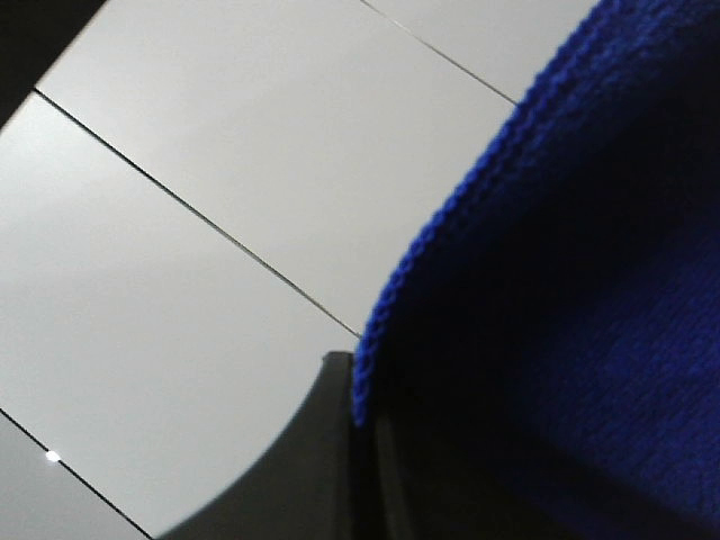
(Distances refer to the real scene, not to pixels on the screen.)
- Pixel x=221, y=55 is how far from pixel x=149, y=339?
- 39.2 cm
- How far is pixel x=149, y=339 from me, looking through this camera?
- 72.2 cm
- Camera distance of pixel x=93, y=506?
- 70.0 cm
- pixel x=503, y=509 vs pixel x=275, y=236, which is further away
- pixel x=275, y=236
